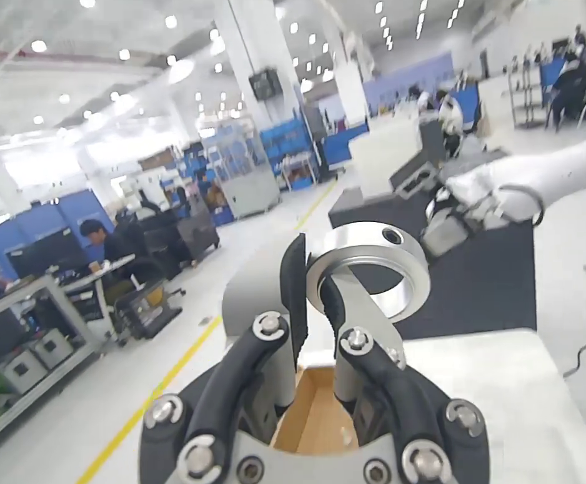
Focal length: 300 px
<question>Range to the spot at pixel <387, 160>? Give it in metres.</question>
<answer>Looks like 1.176 m.</answer>
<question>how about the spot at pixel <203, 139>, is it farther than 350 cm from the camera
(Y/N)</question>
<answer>Y</answer>
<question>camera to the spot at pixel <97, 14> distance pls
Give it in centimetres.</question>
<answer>The camera is 583.5 cm from the spot at pixel <97, 14>.</answer>
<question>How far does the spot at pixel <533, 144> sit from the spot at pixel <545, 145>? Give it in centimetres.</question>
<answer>20.6 cm</answer>
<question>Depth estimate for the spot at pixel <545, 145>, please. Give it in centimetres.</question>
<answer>About 413.4 cm from the camera.</answer>
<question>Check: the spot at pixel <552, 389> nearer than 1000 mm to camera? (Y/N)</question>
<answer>Y</answer>
